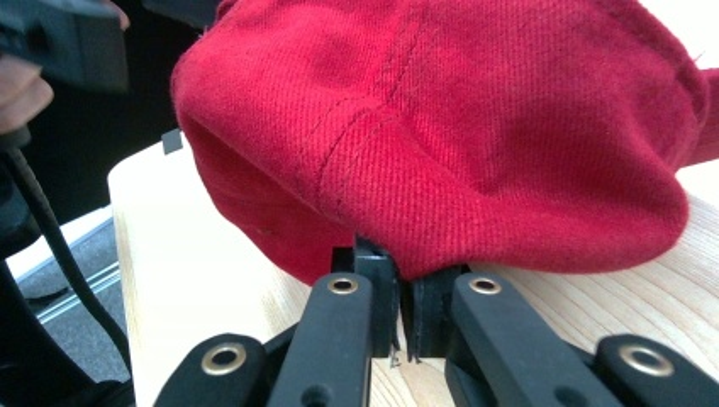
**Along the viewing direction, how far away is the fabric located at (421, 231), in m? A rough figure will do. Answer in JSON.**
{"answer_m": 0.08}

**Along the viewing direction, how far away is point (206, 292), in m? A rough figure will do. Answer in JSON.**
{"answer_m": 0.24}

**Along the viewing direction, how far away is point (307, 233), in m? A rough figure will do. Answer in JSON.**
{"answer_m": 0.14}

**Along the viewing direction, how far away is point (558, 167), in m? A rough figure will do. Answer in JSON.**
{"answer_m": 0.09}

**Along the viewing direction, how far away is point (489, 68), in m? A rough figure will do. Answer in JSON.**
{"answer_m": 0.09}

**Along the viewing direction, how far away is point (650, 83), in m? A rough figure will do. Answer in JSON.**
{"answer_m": 0.09}

